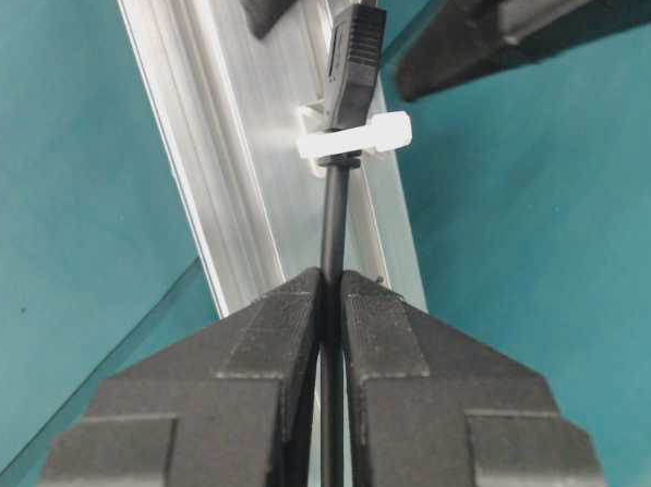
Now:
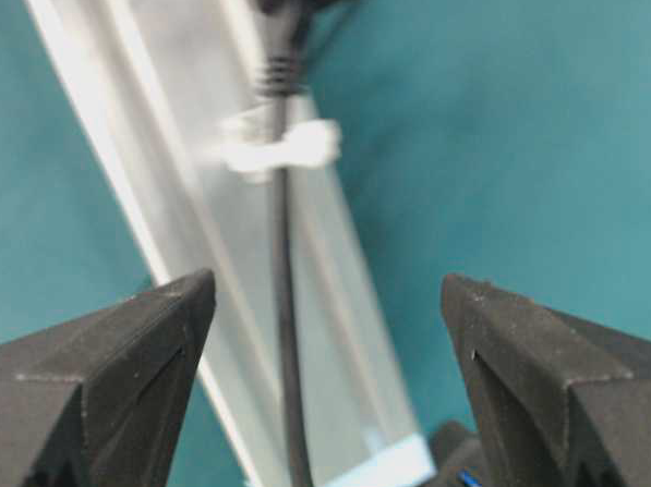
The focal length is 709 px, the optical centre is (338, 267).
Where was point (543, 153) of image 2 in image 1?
[634, 179]
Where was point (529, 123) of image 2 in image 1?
[624, 145]
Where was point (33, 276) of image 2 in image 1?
[74, 242]
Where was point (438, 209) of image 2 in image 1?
[512, 226]
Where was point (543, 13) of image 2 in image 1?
out of view
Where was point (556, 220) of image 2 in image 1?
[636, 254]
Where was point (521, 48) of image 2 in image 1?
[629, 63]
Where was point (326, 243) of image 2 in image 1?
[393, 250]
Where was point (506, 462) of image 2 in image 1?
on the gripper
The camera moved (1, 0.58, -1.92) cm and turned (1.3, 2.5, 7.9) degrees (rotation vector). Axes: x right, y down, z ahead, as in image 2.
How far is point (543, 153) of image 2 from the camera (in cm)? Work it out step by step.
In image 1: (634, 179)
Lens distortion: small
With the camera's turn undone = (634, 179) rotated by (-1.3, -2.5, -7.9) degrees = (584, 160)
Disparity in x = 584 - 543 = 41 px
Pixels from centre = 584 - 338 = 246 px
Depth = (focal length * move right - pixels from centre * move ahead) / disparity = (709 * 1 - 246 * (-1.92)) / 41 = (709 - (-472.32)) / 41 = 1181.32 / 41 = 28.8 cm
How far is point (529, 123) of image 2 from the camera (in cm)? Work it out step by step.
In image 1: (624, 145)
Lens distortion: small
With the camera's turn undone = (624, 145) rotated by (-1.3, -2.5, -7.9) degrees = (570, 128)
Disparity in x = 570 - 529 = 41 px
Pixels from centre = 570 - 338 = 232 px
Depth = (focal length * move right - pixels from centre * move ahead) / disparity = (709 * 1 - 232 * (-1.92)) / 41 = (709 - (-445.44)) / 41 = 1154.44 / 41 = 28.2 cm
